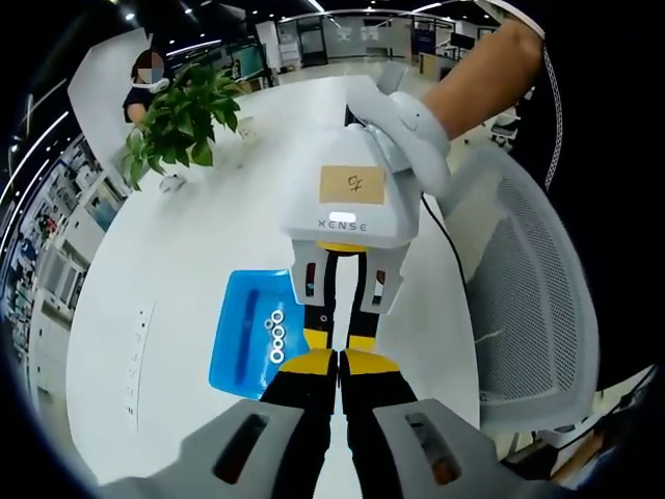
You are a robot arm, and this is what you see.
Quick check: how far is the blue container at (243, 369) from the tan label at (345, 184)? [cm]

28.9

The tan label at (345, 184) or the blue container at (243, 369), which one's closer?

tan label

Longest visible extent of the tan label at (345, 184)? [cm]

2.5

